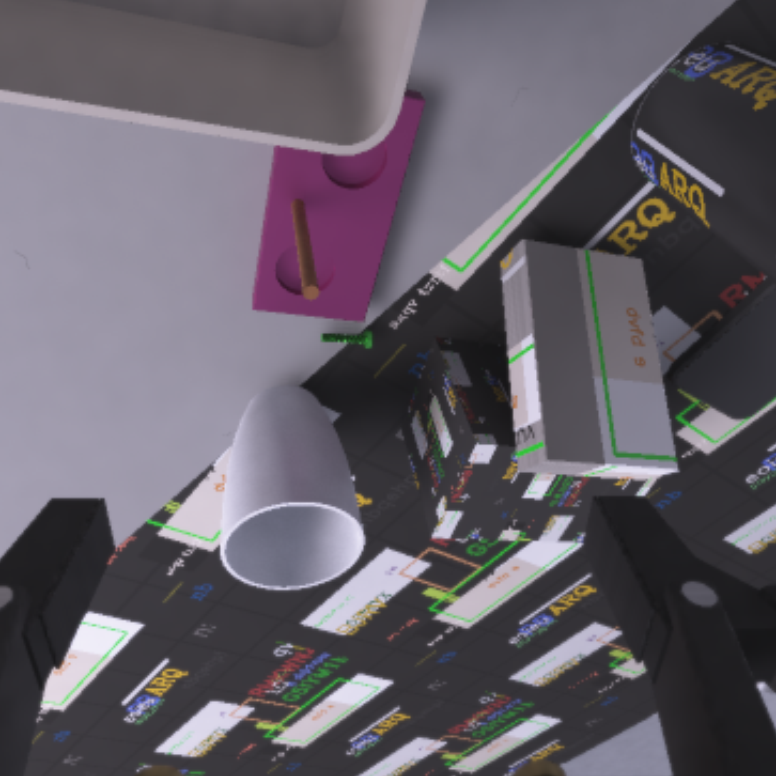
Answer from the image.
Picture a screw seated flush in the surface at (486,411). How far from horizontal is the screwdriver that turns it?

0 degrees

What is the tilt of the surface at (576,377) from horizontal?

59 degrees

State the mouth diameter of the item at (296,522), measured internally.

52 mm

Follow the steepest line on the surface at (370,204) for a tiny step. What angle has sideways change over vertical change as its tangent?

90 degrees

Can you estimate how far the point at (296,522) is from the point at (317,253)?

120 mm

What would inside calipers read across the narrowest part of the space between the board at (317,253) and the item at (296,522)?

41 mm

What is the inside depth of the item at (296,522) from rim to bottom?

74 mm

